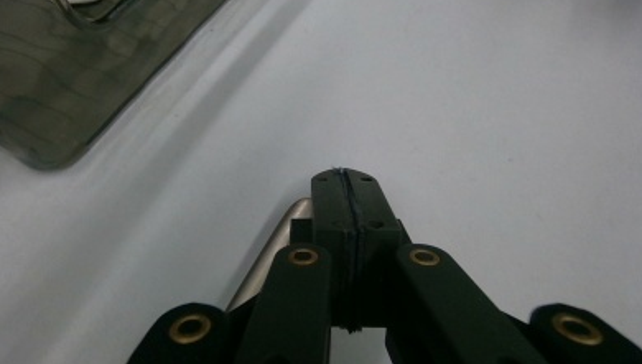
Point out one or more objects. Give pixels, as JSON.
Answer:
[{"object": "thin metal utensil", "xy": [279, 246]}]

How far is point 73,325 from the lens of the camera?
0.094 m

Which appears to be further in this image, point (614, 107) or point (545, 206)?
point (614, 107)

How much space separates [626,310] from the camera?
0.110m

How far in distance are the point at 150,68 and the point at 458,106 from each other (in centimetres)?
11.5

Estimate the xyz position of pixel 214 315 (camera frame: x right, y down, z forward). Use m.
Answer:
(-0.017, 0.021, 0.057)

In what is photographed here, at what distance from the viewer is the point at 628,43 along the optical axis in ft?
0.526

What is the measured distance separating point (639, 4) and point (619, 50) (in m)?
0.037

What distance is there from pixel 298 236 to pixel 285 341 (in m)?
0.035

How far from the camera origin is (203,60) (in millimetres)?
135

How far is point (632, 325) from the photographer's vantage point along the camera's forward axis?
0.354 feet

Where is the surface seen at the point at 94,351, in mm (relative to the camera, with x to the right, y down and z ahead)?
(-59, 44, 92)

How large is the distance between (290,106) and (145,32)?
0.054m

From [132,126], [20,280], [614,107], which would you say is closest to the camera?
[20,280]

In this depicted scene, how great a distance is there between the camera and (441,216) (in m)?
0.117

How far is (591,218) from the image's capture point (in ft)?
0.400

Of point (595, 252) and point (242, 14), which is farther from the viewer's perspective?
point (242, 14)

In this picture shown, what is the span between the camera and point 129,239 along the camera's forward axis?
0.105 meters
